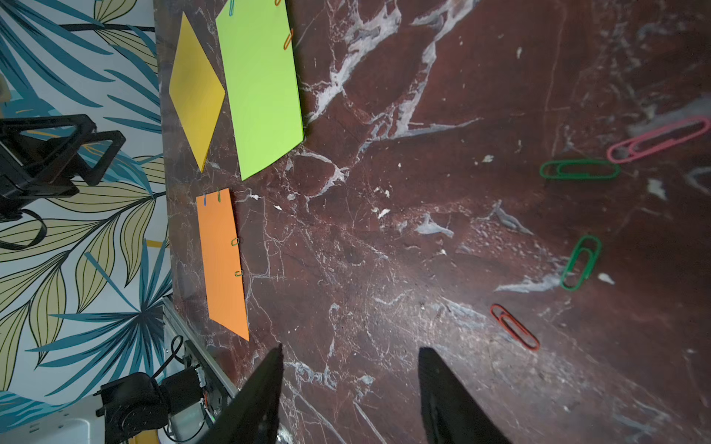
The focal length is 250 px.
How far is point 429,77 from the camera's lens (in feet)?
0.529

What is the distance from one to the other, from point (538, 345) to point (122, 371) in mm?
927

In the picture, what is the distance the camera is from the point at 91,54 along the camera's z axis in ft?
1.753

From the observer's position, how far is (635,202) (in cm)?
10.8

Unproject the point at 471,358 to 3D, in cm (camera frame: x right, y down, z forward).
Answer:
(7.8, 8.3, 15.9)

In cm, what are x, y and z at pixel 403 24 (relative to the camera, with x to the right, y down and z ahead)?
(3.7, -12.3, 17.0)

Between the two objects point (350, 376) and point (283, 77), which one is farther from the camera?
point (283, 77)

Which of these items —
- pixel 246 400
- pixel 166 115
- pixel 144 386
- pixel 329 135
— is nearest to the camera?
pixel 246 400

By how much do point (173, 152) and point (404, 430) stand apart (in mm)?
603

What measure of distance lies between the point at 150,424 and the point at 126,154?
1.765 ft

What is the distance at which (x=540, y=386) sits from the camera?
13.6 cm

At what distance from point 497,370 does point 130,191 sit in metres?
0.795

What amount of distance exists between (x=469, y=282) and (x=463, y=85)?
112mm

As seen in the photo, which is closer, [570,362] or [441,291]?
[570,362]

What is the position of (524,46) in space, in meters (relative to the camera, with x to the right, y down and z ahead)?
(0.090, -0.082, 0.128)

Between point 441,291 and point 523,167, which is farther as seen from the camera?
point 441,291

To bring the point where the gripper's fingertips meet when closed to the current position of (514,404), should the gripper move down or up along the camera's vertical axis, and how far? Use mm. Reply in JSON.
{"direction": "down", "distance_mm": 50}

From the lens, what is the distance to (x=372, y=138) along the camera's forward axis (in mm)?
194

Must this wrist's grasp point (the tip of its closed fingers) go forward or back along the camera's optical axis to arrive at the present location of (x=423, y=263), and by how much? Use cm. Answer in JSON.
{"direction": "forward", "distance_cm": 8.0}

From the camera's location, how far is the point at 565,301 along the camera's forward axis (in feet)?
0.413

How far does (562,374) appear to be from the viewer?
0.424ft

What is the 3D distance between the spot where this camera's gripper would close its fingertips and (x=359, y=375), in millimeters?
154

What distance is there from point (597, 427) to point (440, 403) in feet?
0.376

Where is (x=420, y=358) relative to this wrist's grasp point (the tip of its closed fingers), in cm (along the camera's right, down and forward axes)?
(2.7, -0.1, -0.1)

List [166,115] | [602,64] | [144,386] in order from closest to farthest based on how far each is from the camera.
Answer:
[602,64] → [144,386] → [166,115]

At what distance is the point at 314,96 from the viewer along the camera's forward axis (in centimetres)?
23.3

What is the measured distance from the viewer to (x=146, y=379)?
17.13 inches
